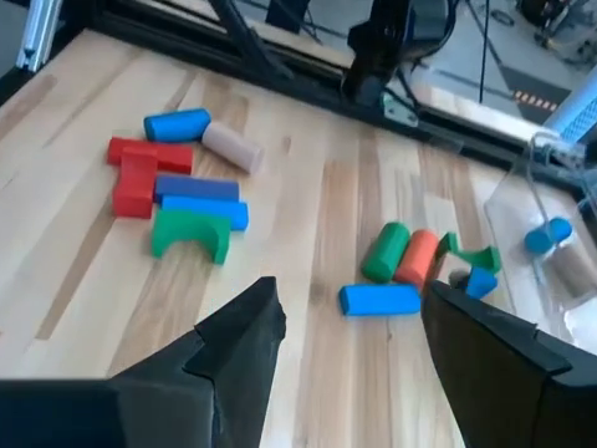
1. If I draw an arrow from the green cylinder at pixel (381, 263) to the gripper, does it point left or right?
left
2. For the orange-red block at pixel (419, 253) to come late in a sideways sweep across the picture, which side should the sweep start on, left or right?
left
